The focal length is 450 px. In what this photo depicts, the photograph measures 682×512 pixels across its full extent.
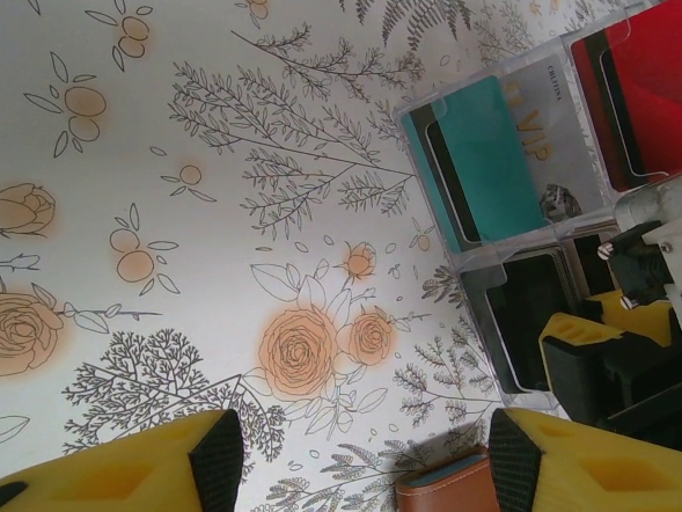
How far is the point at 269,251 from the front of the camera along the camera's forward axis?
200 mm

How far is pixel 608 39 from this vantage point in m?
0.234

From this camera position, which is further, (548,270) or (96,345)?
(548,270)

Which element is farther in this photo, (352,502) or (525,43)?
(525,43)

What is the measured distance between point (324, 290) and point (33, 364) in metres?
0.116

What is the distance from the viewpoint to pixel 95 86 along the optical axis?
0.168 meters

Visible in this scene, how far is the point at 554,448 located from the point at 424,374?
182mm

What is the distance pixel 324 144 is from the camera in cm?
22.4

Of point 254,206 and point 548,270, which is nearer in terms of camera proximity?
point 254,206

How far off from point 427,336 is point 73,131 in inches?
7.51

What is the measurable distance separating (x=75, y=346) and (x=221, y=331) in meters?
0.051

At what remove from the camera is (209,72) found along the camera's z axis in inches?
7.61

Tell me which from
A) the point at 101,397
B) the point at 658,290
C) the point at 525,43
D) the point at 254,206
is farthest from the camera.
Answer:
the point at 525,43

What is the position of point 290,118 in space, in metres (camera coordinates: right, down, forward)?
(-0.024, -0.064, 0.214)

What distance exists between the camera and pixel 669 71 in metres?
0.230

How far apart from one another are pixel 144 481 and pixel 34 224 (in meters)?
0.121

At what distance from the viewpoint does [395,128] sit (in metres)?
0.254

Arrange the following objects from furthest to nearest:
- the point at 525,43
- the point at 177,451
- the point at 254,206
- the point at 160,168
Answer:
1. the point at 525,43
2. the point at 254,206
3. the point at 160,168
4. the point at 177,451

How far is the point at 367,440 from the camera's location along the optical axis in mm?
220

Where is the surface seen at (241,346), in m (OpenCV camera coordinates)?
(-0.041, 0.038, 0.189)

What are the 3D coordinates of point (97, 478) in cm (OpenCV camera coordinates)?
(-3.7, 3.4, 6.9)

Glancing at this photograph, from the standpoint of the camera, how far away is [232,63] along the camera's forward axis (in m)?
0.200

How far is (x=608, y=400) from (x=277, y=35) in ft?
0.720
